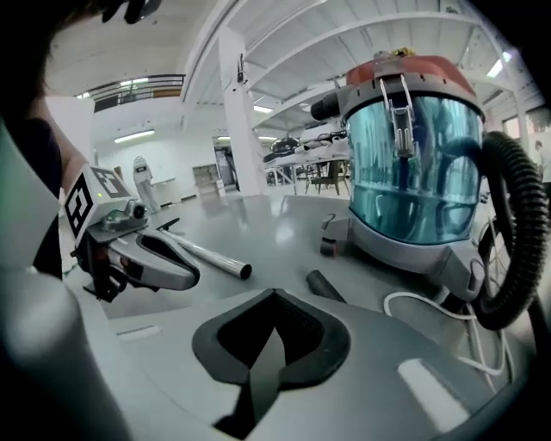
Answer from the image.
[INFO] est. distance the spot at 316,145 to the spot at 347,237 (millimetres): 770
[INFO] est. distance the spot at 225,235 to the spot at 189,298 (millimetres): 310
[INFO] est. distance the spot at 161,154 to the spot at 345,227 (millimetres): 4790
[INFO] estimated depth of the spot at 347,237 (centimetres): 26.1
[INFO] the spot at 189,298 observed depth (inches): 9.2
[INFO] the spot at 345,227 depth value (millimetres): 257
